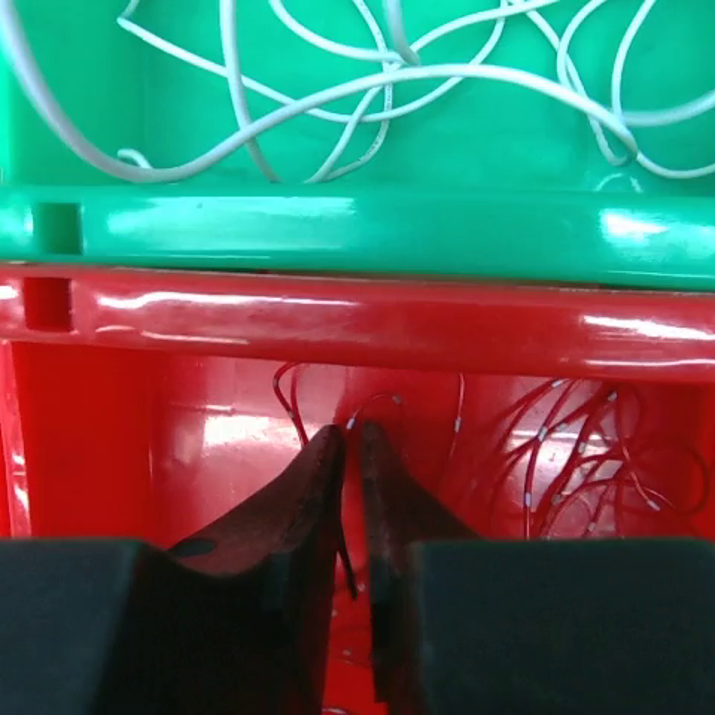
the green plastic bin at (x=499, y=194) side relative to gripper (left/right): right
